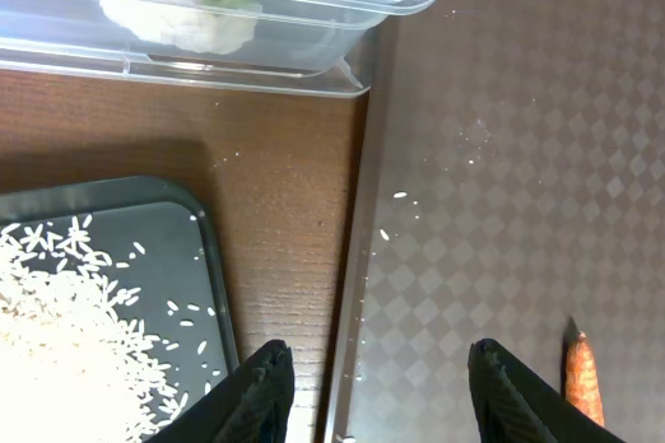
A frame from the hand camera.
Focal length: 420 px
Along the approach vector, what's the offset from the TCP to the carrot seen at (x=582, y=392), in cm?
It's 10.3 cm.
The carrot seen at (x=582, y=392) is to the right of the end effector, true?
Yes
